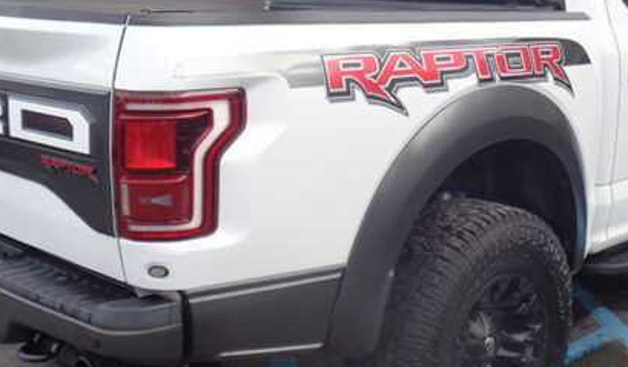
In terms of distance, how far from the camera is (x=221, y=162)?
2053 mm

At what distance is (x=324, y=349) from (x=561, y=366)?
37.4 inches

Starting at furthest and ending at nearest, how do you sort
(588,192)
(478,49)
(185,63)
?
1. (588,192)
2. (478,49)
3. (185,63)

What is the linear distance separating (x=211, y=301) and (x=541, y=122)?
1.25 metres

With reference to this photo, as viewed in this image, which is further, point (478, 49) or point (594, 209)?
point (594, 209)

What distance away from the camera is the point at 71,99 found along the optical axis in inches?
84.7

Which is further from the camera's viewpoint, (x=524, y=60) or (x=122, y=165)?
(x=524, y=60)

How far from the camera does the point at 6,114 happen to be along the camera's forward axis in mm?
2368

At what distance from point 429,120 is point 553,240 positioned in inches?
26.1

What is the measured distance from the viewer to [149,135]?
2018 mm

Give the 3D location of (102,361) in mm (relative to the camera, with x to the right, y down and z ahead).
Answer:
(-519, 438, 2238)

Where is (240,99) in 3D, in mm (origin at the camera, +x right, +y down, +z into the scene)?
(-168, -194, 2059)

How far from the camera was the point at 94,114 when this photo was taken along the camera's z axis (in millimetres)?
2091

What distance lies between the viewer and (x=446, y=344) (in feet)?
8.13

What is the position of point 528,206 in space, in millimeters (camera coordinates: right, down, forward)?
(769, 83, 3142)

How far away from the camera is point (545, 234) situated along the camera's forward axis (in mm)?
2753

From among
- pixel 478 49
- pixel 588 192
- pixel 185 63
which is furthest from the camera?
pixel 588 192

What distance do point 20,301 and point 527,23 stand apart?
5.58ft

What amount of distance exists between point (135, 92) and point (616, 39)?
6.10 ft

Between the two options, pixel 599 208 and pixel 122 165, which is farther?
pixel 599 208

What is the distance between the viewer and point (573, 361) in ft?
11.6

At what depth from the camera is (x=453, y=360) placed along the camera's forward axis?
8.36 feet

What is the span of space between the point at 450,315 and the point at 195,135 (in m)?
0.92
